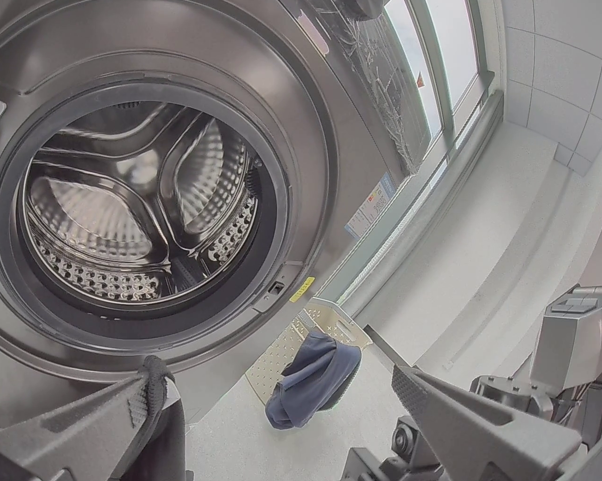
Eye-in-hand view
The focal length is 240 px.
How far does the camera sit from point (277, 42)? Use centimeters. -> Approx. 17.7 centimeters.
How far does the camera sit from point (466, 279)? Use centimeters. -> Approx. 204.5 centimeters.
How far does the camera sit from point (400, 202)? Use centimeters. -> Approx. 205.3 centimeters.
